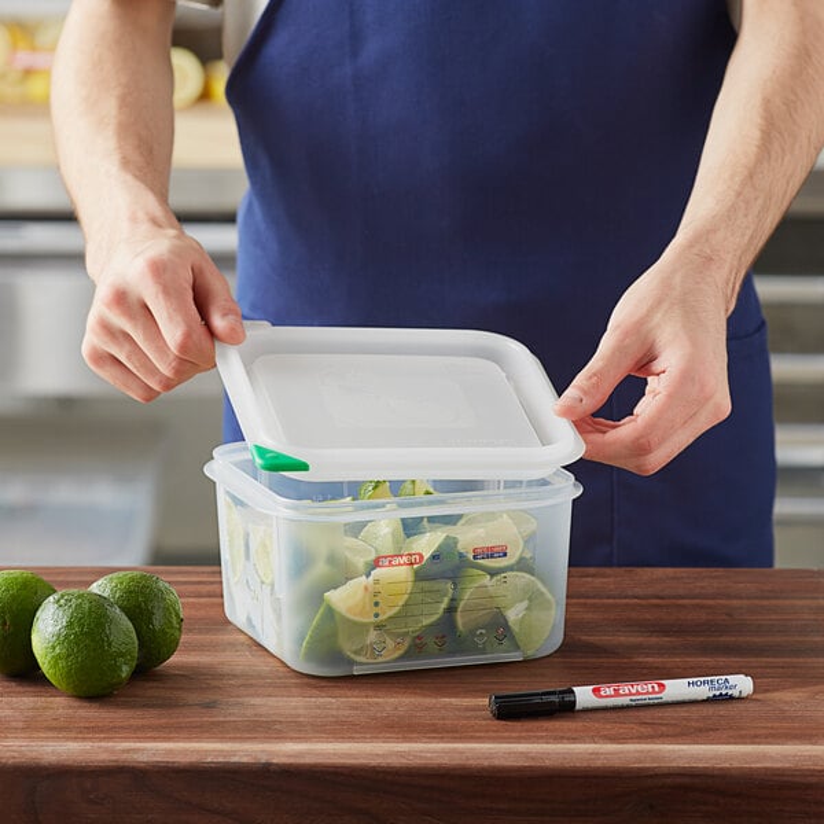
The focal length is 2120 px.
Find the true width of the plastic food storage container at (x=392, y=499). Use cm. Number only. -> 20.3
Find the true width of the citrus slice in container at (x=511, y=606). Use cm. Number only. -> 4.4
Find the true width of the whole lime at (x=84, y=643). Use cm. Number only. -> 5.7
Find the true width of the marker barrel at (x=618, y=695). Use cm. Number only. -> 1.1
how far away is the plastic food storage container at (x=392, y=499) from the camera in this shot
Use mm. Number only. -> 1091
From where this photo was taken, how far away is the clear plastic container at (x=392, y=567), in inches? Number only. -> 42.7
